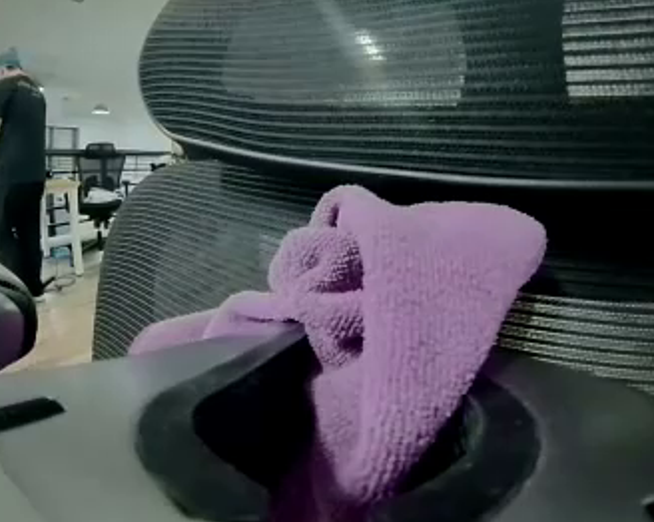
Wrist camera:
Question: Depth estimate for the purple cloth at (405, 285), please. (Unit: centimetres) Digits only.
Answer: 7.1

Question: Of the spot at pixel (190, 363) and the spot at pixel (318, 90), which is a longer way from the camera?
Answer: spot at pixel (318, 90)

Question: Between the spot at pixel (164, 26) and the spot at pixel (607, 365), which is nearer the lens?
Answer: spot at pixel (607, 365)

Question: From this vantage point, how far off is the spot at pixel (353, 194) (centimetres)? Digits only.
Answer: 9.5

Question: Checking: how far is the spot at pixel (427, 74) from my camera right now (centimetres)? Digits only.
Answer: 9.2

